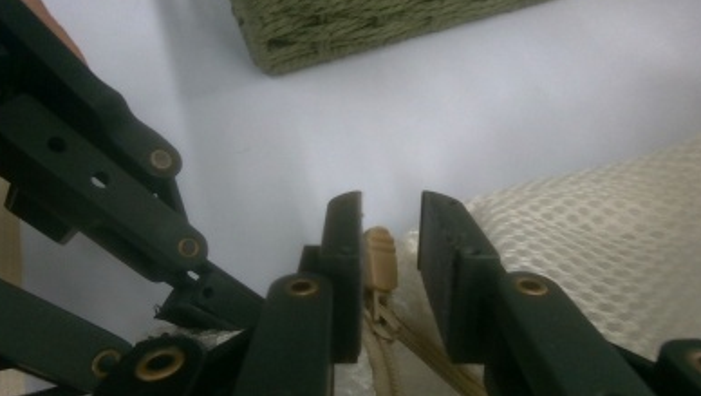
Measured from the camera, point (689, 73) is 0.194 m away.
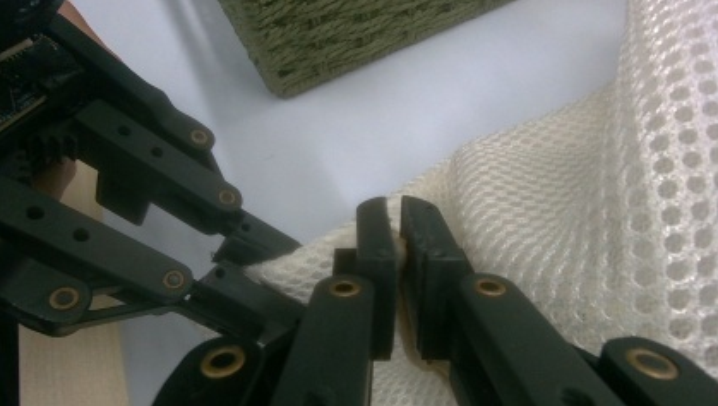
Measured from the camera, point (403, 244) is 0.087 m away.
